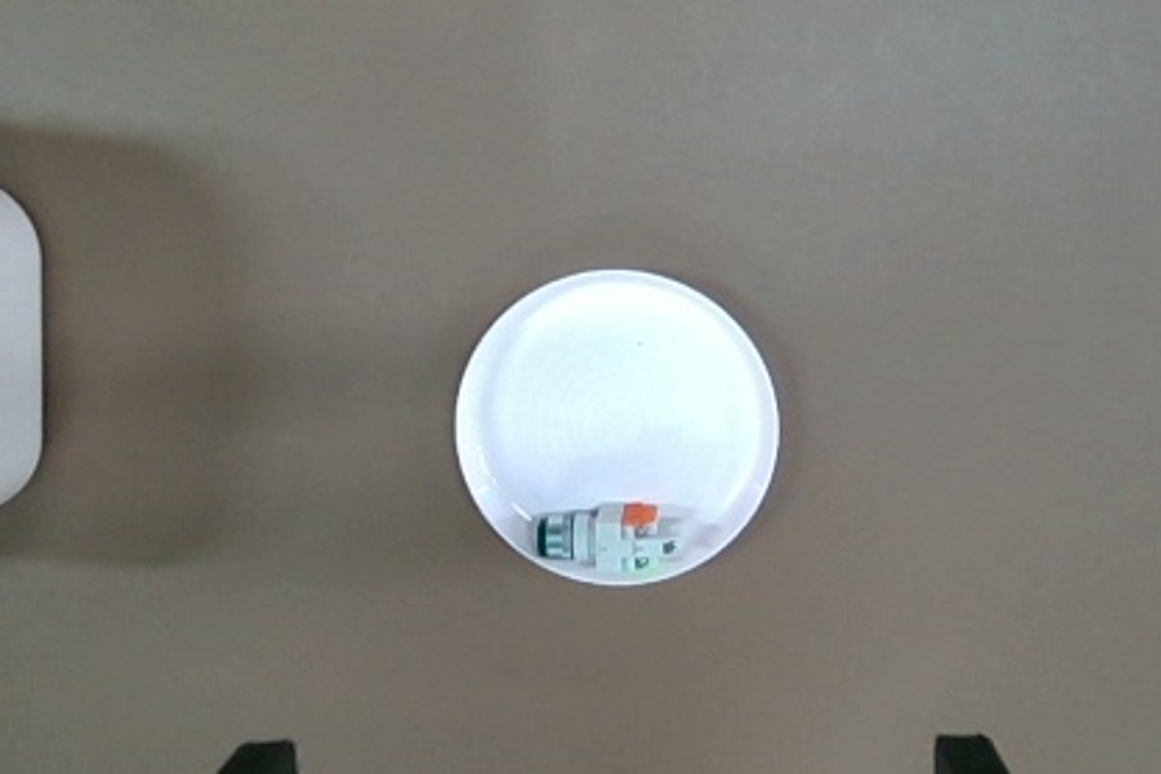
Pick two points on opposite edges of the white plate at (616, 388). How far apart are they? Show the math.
True size ≈ 18.3 cm
Opposite edges: (457, 427), (778, 427)
Apparent size = 778 - 457 = 321 px
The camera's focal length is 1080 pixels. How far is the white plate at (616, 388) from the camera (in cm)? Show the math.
Depth = focal length * true size / apparent size = 1080 * 18.3 / 321 = 61.6 cm
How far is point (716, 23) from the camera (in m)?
0.592
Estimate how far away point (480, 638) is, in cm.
65.7
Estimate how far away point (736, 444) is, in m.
0.623
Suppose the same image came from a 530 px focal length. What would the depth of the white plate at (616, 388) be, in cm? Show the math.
Depth = focal length * true size / apparent size = 530 * 18.3 / 321 = 30.2 cm
